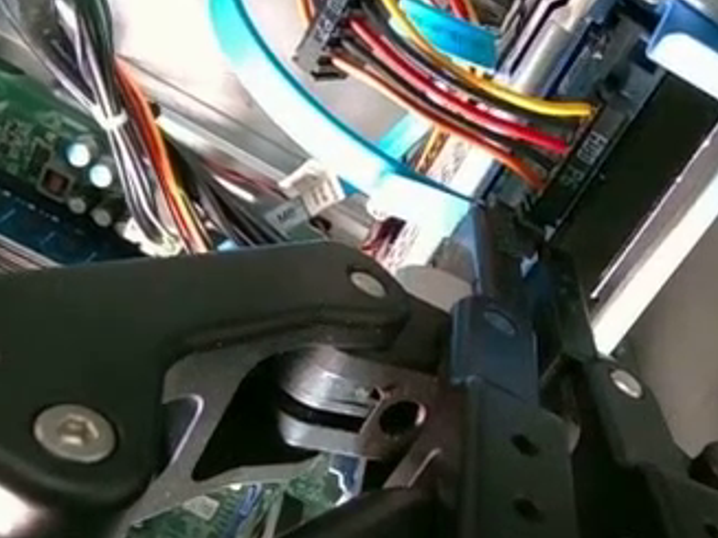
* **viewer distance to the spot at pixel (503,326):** 4.6 inches
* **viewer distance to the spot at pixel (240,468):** 4.4 inches
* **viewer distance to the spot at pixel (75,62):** 9.6 inches
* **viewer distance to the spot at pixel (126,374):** 3.2 inches
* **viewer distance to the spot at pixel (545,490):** 3.4 inches
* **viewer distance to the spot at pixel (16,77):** 12.3 inches
